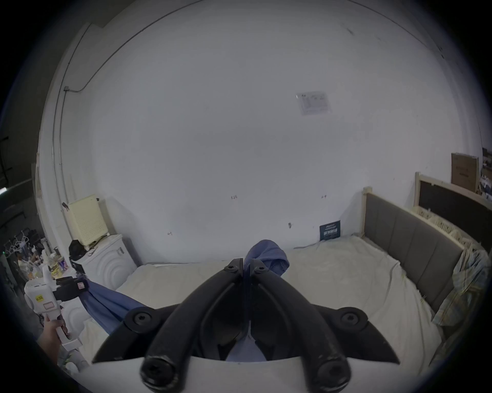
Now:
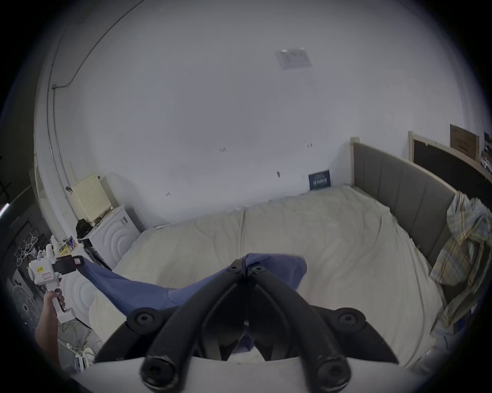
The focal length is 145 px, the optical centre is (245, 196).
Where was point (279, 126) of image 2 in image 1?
[295, 176]
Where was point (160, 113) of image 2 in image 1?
[168, 147]
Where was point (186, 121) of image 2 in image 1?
[196, 161]
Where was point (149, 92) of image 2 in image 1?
[159, 121]
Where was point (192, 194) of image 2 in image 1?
[196, 238]
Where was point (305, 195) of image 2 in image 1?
[315, 246]
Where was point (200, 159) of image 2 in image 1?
[208, 203]
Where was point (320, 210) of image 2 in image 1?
[332, 265]
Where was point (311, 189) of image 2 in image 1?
[321, 240]
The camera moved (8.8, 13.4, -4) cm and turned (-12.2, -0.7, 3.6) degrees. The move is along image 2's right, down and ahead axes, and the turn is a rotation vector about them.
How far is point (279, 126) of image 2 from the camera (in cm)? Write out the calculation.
In image 1: (295, 176)
Lens distortion: too large to triangulate
Depth ≈ 89.6 cm
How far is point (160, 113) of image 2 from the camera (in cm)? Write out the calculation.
In image 1: (168, 147)
Lens distortion: too large to triangulate
Depth ≈ 89.3 cm
